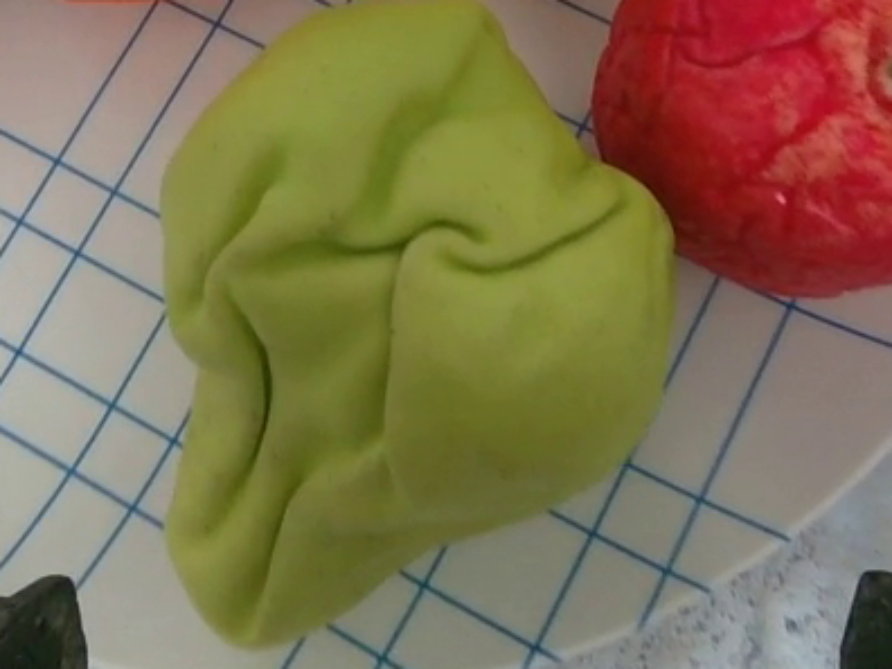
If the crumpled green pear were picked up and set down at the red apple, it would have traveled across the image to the right.
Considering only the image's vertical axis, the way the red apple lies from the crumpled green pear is up.
